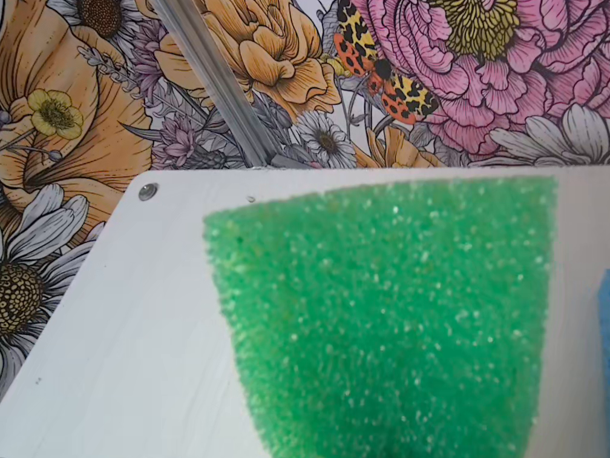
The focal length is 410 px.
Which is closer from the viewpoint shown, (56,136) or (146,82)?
(56,136)

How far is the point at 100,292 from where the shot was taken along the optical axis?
0.263 m

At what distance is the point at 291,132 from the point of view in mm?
812

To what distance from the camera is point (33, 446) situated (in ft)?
0.715

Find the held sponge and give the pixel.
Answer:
[385,340]

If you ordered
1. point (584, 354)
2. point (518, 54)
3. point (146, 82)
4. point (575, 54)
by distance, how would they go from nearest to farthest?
point (584, 354) → point (575, 54) → point (518, 54) → point (146, 82)

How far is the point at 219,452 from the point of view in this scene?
17.6cm

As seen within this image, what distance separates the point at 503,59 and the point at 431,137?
6.21 inches

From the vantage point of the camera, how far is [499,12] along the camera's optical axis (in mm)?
374

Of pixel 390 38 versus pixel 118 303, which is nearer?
pixel 118 303

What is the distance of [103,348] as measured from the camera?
0.237 meters

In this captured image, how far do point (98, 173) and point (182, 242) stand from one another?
52.8 cm

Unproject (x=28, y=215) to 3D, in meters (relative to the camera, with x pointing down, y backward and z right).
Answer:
(-0.008, -0.682, -0.368)

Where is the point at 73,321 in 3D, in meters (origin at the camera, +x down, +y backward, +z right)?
(0.050, -0.258, -0.124)

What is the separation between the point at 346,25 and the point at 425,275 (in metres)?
0.507

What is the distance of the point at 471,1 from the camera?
388 millimetres

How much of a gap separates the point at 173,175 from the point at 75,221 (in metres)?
0.492

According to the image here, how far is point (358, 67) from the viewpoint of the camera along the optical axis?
0.560 m
